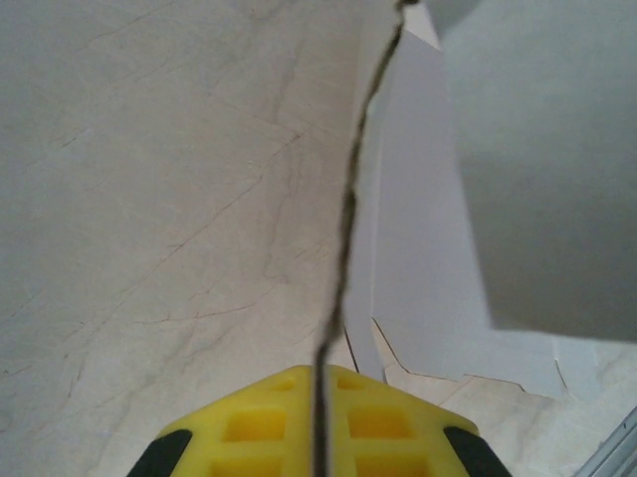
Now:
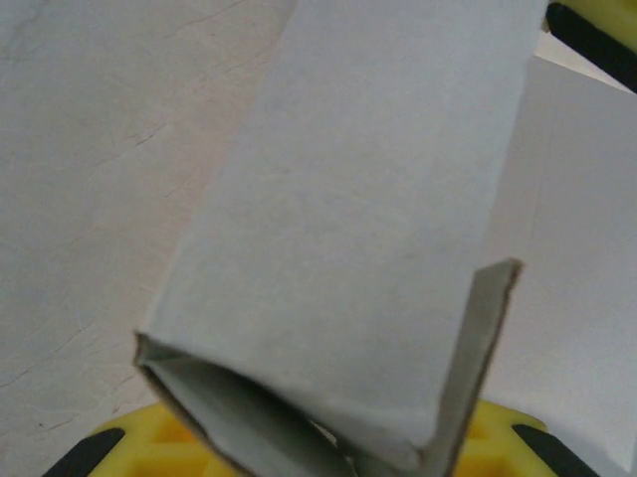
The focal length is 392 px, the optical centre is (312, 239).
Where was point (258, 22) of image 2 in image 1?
[161, 35]
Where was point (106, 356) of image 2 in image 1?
[54, 316]
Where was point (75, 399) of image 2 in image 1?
[32, 350]
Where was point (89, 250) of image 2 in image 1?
[30, 236]
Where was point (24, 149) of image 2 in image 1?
out of view
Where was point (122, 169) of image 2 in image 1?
[52, 168]
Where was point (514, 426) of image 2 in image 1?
on the gripper
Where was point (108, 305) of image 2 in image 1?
[52, 278]
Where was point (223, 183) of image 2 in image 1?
[139, 177]
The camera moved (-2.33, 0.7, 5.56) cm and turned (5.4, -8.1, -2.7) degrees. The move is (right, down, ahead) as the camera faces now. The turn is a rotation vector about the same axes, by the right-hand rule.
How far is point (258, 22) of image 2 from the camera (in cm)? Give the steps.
Match in image 1: (161, 35)
Lens distortion: small
Without the rotation = (161, 35) rotated by (-5.4, 8.1, 2.7) degrees = (235, 82)
Parallax in y = 82 - 22 = 60 px
Pixels from centre = 82 - 239 = -157 px
Depth = (focal length * move down - pixels from centre * move ahead) / parallax = (392 * 0.7 - (-157) * 5.56) / 60 = (274.4 - (-872.92)) / 60 = 1147.32 / 60 = 19.1 cm
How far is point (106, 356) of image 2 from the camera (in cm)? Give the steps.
Match in image 1: (54, 316)
Lens distortion: small
Without the rotation = (54, 316) rotated by (-5.4, 8.1, 2.7) degrees = (119, 337)
Parallax in y = 337 - 356 = -19 px
Pixels from centre = 337 - 239 = 98 px
Depth = (focal length * move down - pixels from centre * move ahead) / parallax = (392 * 0.7 - 98 * 5.56) / (-19) = (274.4 - 544.88) / (-19) = -270.48 / (-19) = 14.2 cm
